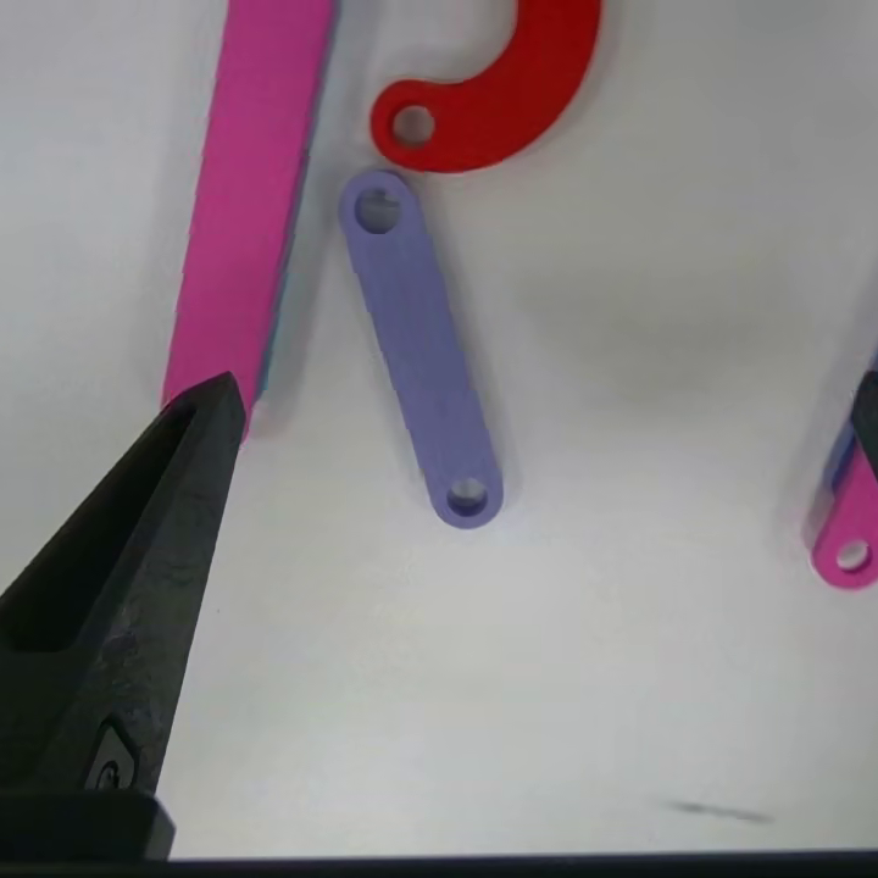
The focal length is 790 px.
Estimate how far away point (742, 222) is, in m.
0.185
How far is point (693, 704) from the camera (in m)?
0.222
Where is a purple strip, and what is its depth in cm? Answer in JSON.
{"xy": [420, 348], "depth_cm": 18.5}
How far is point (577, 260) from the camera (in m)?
0.186
